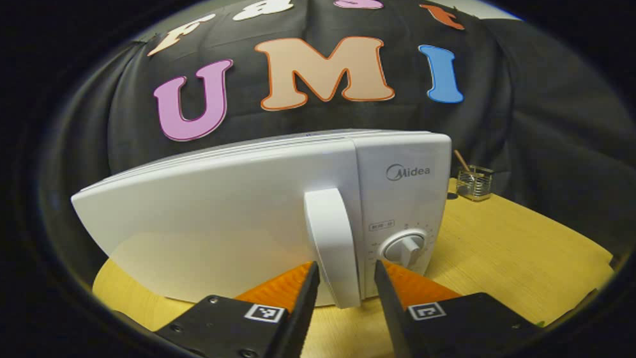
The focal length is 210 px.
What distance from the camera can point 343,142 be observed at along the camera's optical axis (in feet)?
0.406

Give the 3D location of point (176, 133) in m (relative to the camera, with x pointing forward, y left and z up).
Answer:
(0.487, 0.424, 0.155)

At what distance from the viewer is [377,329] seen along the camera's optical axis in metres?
0.151

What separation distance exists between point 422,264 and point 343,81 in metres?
0.496

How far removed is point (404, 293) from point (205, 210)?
0.463 ft

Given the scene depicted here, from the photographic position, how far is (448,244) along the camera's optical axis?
0.282m

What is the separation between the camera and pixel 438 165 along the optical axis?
131mm

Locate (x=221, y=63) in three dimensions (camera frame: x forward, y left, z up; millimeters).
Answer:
(432, 275, 359)

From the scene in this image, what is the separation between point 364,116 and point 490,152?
20.52 inches

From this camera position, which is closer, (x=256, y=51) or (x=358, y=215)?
(x=358, y=215)

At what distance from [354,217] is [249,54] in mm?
548

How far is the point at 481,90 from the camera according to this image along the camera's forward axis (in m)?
0.473

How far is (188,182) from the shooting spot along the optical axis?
12.3cm

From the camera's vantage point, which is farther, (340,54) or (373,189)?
(340,54)

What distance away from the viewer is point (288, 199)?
13.0 centimetres

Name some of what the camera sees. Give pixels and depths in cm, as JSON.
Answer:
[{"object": "timer knob", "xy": [403, 249], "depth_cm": 14.5}, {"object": "wooden table", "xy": [509, 255], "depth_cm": 20.0}, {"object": "microwave oven", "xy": [267, 210], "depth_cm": 13.2}, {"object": "upright door handle", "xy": [331, 245], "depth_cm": 11.3}]

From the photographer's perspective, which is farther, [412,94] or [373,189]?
[412,94]

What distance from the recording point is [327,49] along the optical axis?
0.443m
